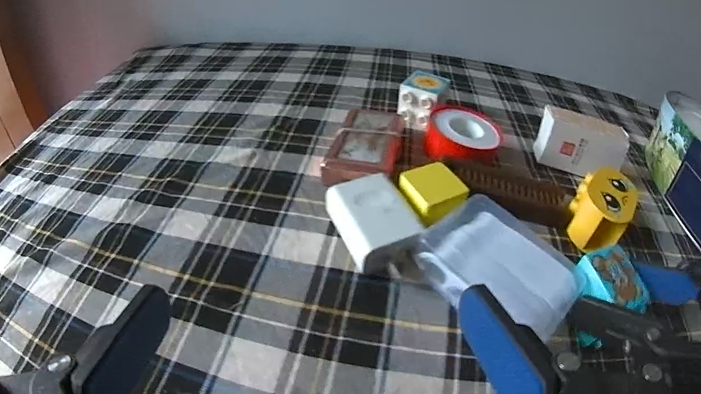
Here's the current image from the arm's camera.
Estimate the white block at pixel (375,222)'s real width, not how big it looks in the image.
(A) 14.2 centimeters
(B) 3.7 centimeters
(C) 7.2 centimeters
B
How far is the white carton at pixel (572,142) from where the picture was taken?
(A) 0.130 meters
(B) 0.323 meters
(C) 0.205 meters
C
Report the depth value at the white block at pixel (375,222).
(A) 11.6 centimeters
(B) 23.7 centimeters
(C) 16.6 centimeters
C
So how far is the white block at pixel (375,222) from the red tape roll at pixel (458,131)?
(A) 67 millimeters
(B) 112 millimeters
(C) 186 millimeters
B
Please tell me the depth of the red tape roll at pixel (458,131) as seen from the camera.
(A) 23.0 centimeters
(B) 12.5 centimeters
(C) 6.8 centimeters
A
